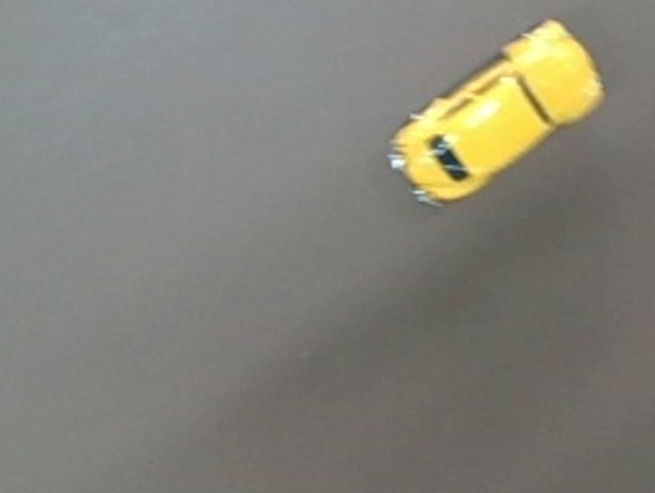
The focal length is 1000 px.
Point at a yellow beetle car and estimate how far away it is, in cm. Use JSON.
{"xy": [478, 127], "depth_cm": 47.8}
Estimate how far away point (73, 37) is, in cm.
47.8
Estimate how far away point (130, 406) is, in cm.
52.4
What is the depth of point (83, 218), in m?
0.499
